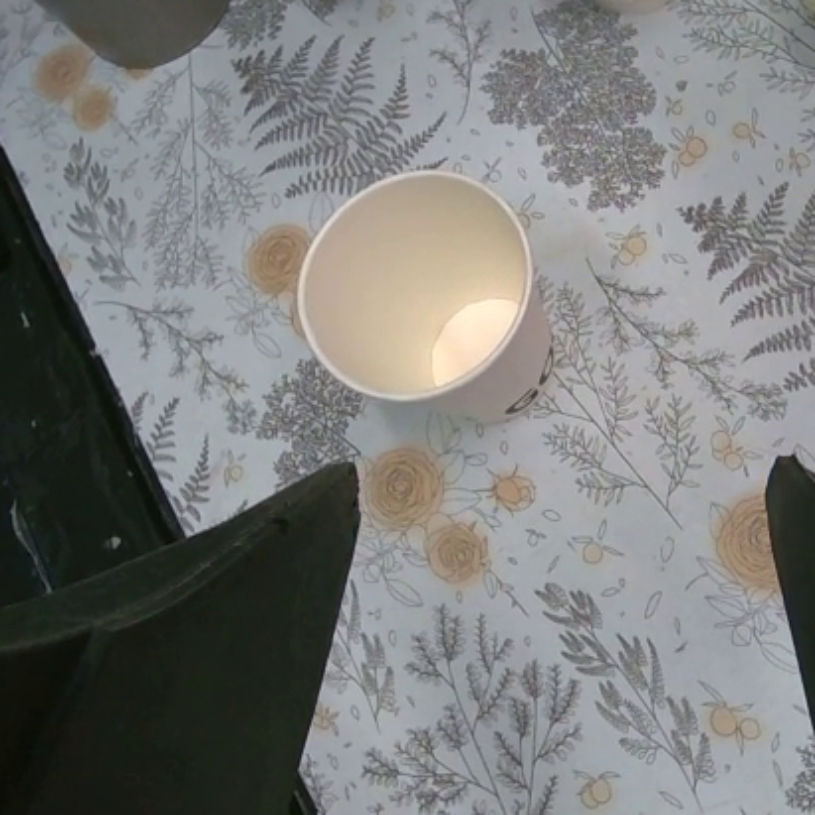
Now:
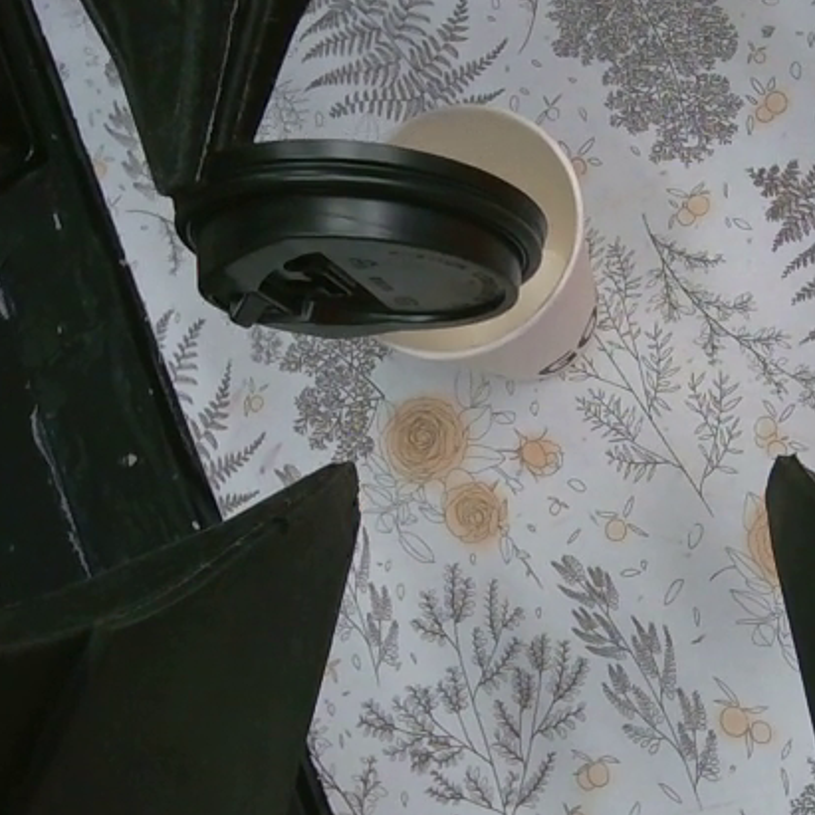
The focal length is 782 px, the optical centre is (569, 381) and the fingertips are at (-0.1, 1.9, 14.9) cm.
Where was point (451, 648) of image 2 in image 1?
[446, 687]
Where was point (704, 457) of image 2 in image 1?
[668, 474]
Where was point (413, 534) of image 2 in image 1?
[400, 580]
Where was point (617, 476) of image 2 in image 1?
[588, 503]
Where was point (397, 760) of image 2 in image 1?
[404, 805]
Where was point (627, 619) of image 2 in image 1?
[612, 637]
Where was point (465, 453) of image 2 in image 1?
[442, 497]
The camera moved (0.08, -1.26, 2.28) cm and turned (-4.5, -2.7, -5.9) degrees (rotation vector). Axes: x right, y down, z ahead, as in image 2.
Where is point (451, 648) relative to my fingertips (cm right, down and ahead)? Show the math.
Same point in image 1: (446, 687)
Lens distortion: small
With the camera's turn undone = (446, 687) rotated by (4.5, 2.7, 5.9) degrees = (460, 605)
Disparity in y = 605 − 648 = -43 px
Pixels from centre = 605 − 381 = 224 px
Depth = (focal length × move down − pixels from centre × move ahead) ÷ disparity = (782 × (-1.26) − 224 × 2.28) ÷ (-43) = (-985.32 − 510.72) ÷ (-43) = -1496.04 ÷ (-43) = 34.8 cm
Right of the camera = (x − centre x) × depth ÷ focal length = (451 − 569) × 34.8 ÷ 782 = -5.3 cm
Down from the camera = (y − centre y) × depth ÷ focal length = (648 − 381) × 34.8 ÷ 782 = 11.9 cm
From the fingertips = (right, down, depth) − fingertips = (-5.3, 11.9, 34.8) − (-0.1, 1.9, 14.9) = (-5.2, 10.0, 19.9) cm
Between the fingers? no
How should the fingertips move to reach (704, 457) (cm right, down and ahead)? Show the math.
Same point in image 1: (668, 474)
Lens distortion: small
With the camera's turn undone = (668, 474) rotated by (4.5, 2.7, 5.9) degrees = (698, 424)
Disparity in y = 424 − 457 = -33 px
Pixels from centre = 424 − 381 = 43 px
Depth = (focal length × move down − pixels from centre × move ahead) ÷ disparity = (782 × (-1.26) − 43 × 2.28) ÷ (-33) = (-985.32 − 98.04) ÷ (-33) = -1083.36 ÷ (-33) = 32.8 cm
Right of the camera = (x − centre x) × depth ÷ focal length = (704 − 569) × 32.8 ÷ 782 = 5.7 cm
Down from the camera = (y − centre y) × depth ÷ focal length = (457 − 381) × 32.8 ÷ 782 = 3.2 cm
From the fingertips = (right, down, depth) − fingertips = (5.7, 3.2, 32.8) − (-0.1, 1.9, 14.9) = (5.8, 1.3, 17.9) cm
Between the fingers? no
